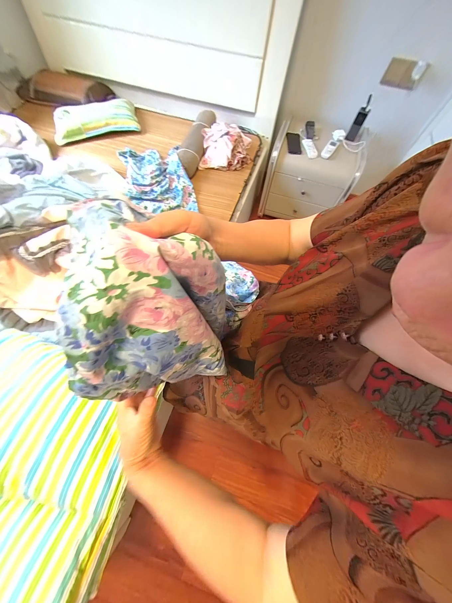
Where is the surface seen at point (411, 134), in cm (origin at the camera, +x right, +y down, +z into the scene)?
(101.6, -91.6, 106.0)

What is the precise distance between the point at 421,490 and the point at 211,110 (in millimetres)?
1715

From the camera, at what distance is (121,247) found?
16.0cm

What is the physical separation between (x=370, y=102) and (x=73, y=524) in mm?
1903

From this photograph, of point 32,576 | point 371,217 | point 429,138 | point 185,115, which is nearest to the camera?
point 371,217

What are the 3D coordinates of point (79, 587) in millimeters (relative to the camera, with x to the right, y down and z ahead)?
(-285, 558, 377)

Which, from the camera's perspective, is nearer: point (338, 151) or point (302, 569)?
point (302, 569)

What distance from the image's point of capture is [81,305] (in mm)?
162

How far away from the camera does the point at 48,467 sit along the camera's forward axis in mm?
409

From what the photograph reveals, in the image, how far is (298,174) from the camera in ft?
3.659

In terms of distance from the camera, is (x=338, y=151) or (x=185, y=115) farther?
(x=185, y=115)

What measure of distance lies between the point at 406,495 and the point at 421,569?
0.035 m

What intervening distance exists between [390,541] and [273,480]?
94.9cm

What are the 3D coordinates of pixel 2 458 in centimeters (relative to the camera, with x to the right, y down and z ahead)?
(-42.8, 30.0, 37.0)

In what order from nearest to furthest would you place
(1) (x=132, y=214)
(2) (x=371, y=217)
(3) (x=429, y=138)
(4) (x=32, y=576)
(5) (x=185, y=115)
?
(1) (x=132, y=214), (2) (x=371, y=217), (4) (x=32, y=576), (3) (x=429, y=138), (5) (x=185, y=115)

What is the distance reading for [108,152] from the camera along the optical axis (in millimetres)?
1103

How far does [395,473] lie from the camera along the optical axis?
0.150 m

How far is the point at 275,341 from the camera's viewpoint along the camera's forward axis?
0.305 m

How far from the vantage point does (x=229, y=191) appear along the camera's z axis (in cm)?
99.0

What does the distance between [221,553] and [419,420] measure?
10.26 inches

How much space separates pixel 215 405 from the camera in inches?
20.24

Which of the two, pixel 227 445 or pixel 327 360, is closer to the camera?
pixel 327 360

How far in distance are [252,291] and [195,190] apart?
706 millimetres
